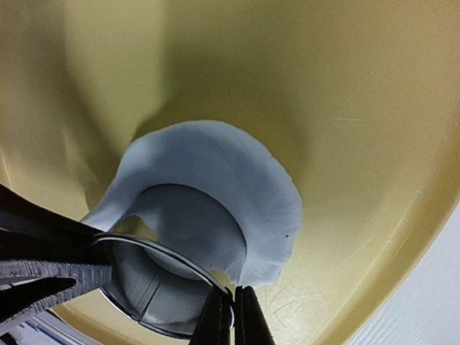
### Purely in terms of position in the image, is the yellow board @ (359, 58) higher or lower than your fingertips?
higher

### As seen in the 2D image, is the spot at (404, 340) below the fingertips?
yes

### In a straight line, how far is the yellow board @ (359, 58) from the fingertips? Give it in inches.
3.3

